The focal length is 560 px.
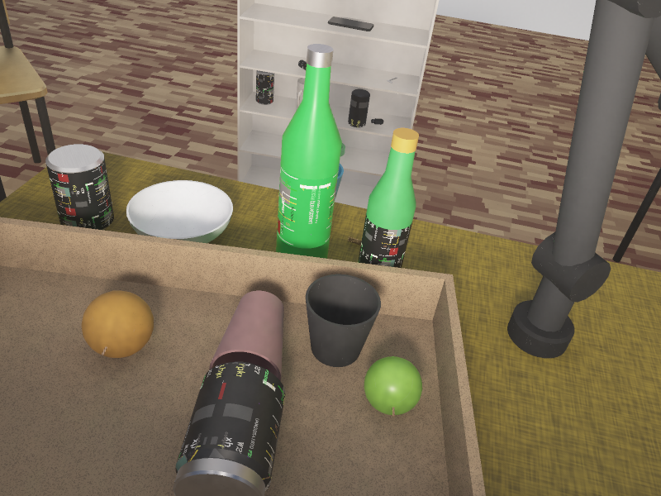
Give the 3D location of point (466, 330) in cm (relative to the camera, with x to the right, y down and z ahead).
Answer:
(17.8, 10.8, 73.7)

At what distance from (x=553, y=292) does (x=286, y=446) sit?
35.6cm

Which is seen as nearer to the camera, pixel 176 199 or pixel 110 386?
pixel 110 386

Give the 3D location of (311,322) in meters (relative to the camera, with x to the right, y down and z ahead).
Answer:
(-0.021, 0.083, 0.629)

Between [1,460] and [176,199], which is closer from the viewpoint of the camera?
[1,460]

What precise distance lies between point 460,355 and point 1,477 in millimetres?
459

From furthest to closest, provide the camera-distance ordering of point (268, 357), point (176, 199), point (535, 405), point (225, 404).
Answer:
point (176, 199), point (535, 405), point (268, 357), point (225, 404)

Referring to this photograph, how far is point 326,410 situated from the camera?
0.614 metres

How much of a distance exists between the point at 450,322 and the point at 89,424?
39.7cm

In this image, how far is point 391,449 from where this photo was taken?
0.584 metres

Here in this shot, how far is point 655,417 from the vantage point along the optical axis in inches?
25.80

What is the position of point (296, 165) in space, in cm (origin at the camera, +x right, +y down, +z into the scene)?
(-4.2, -10.2, 69.8)

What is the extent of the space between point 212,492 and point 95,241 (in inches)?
14.41

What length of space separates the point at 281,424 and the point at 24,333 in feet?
1.055

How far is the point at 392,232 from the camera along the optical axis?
70.2cm

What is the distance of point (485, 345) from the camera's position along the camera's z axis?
71.9cm

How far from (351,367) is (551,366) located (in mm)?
253

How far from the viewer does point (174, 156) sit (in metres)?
2.403

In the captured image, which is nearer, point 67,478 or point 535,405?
point 67,478

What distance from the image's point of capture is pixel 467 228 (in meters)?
2.201

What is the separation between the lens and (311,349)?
680 mm

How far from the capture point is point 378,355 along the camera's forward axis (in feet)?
2.244

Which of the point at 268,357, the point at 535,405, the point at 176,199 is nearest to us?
the point at 268,357
